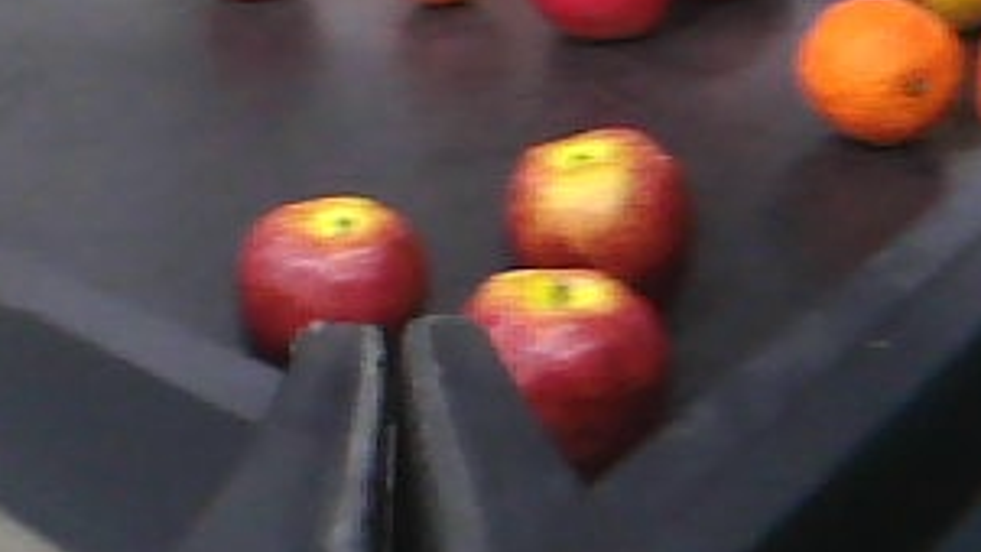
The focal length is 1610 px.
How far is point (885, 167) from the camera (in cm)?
77.7
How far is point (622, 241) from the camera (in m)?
0.628
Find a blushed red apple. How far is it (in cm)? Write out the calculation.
Pixel: (339, 254)
Opposite edges: (239, 296), (420, 244)
Span in the image = sqrt((420 - 239)^2 + (296 - 244)^2) = 188 px
Real span: about 7.3 cm
Distance = focal length * real span / span in the image = 1610 * 7.3 / 188 = 62.5 cm
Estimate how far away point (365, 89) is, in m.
0.962
